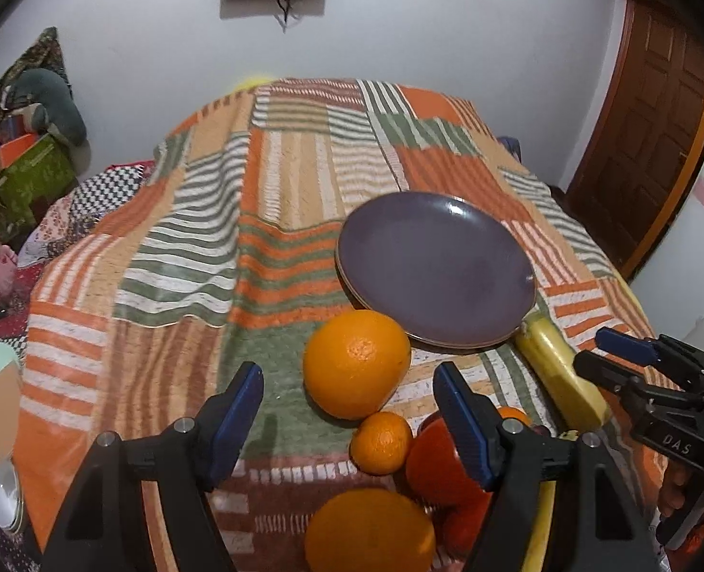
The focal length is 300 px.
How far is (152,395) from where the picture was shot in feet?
0.501

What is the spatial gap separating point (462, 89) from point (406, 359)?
1531 millimetres

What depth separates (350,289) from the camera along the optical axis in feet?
0.758

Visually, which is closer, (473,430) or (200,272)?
(473,430)

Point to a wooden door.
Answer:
[655,115]

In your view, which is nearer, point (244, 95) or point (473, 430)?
point (473, 430)

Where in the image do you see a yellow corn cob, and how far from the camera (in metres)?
[560, 369], 0.169 metres

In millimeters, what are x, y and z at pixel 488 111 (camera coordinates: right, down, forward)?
(750, -958, 1283)

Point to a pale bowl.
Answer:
(1, 496)

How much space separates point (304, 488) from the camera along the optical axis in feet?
0.451

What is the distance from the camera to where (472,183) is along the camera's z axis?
39.5cm

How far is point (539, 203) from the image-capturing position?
38.9 cm

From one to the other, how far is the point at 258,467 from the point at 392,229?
0.237 m

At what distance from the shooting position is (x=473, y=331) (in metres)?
0.216

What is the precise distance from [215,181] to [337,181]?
0.518 feet

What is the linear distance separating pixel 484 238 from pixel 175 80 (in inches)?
51.58

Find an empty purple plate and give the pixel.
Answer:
[435, 268]

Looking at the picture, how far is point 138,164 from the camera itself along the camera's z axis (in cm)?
55.8

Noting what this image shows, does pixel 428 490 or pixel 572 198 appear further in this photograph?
pixel 572 198

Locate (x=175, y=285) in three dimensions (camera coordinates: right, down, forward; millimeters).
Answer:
(-153, -1, 223)

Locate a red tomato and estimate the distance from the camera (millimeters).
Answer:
[437, 460], 116 millimeters

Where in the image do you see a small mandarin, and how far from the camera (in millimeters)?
[381, 442], 138 millimeters

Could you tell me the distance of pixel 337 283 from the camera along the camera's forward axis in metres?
0.246
